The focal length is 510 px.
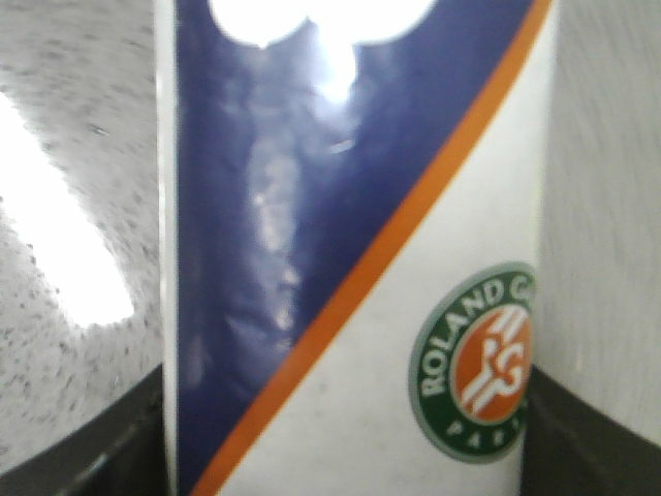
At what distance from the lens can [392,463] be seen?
2.89 inches

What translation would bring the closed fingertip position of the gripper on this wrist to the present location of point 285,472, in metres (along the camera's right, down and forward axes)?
(-0.009, 0.002, -0.044)

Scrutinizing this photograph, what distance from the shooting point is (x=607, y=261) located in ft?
0.705

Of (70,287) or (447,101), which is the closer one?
(447,101)

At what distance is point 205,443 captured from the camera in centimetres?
7.3

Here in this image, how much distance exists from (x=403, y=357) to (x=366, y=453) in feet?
0.049

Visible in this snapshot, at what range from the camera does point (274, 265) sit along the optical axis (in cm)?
6.7

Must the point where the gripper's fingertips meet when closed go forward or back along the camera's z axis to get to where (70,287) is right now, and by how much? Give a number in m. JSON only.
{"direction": "forward", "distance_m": 0.045}

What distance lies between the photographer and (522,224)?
0.235 ft

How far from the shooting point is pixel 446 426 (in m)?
0.074

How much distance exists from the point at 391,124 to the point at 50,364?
0.145 meters

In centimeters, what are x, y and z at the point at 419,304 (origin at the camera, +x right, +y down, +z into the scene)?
(1.3, 0.9, 6.9)

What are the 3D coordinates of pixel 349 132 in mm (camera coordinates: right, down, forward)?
(3, -13, 65)

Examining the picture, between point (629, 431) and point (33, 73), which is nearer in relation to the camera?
point (629, 431)

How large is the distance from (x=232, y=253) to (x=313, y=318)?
14 mm

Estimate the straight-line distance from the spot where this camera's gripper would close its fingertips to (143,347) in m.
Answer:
0.081

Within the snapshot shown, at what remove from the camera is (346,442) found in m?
0.072

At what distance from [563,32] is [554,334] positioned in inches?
4.80

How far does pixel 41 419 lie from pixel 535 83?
0.168 m

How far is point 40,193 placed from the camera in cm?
15.9

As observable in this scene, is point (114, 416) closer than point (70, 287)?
Yes

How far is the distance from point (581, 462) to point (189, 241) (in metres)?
0.060

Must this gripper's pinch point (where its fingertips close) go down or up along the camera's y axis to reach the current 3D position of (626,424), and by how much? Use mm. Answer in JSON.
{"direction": "down", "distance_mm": 49}

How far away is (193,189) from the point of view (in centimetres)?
6.9

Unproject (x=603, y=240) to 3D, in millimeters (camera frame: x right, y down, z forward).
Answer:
(115, 2, 214)
